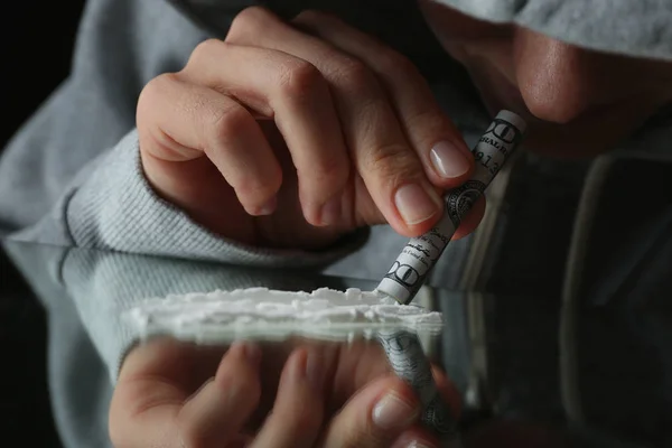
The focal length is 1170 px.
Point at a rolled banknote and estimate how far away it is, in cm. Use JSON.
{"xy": [455, 210], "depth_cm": 35.1}
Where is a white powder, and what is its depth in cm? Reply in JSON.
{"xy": [278, 315], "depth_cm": 29.9}
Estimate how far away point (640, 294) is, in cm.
46.4
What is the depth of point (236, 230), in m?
0.440
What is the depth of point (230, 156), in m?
0.364
